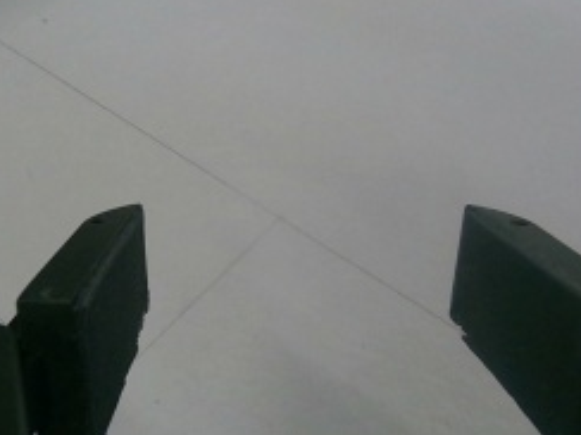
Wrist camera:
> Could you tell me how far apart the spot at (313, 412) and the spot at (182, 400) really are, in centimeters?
about 3.9 cm
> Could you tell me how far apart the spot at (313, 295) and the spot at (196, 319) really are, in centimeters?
about 3.9 cm
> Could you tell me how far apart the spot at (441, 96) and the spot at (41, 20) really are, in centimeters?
about 22.3 cm
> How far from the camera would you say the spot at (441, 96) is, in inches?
about 8.9 in
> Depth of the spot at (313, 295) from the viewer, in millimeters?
about 172 mm
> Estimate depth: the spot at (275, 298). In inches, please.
about 6.8 in
